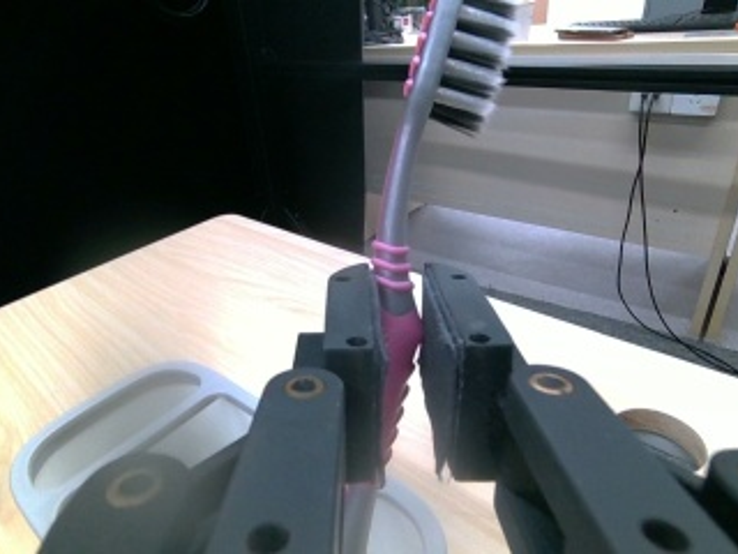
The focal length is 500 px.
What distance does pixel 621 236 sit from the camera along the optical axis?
1.453m

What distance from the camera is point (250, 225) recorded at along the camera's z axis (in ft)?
2.128

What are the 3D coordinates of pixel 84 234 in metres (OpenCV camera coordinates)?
(-0.698, -0.105, 1.198)

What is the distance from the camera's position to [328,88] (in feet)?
4.660

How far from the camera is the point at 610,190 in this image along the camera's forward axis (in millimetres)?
1415

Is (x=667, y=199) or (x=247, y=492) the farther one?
(x=667, y=199)

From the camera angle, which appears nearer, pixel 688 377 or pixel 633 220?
pixel 688 377

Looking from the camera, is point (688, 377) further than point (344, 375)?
Yes

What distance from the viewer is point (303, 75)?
144.4 cm

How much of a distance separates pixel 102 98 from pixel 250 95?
453 millimetres

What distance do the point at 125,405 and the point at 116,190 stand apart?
3.961 ft

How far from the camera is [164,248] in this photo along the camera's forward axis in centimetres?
60.8

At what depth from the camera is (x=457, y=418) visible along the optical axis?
0.260 feet

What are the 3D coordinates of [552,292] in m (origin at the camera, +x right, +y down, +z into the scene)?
(0.629, 0.051, 1.747)

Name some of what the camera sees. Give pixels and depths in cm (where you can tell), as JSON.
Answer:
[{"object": "pale grey holder", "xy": [111, 435]}, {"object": "toothbrush", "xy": [397, 335], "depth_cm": 9.6}]

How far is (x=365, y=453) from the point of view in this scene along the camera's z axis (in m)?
0.081

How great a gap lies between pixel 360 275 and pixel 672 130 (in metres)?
1.413

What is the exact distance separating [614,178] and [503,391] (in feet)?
4.906
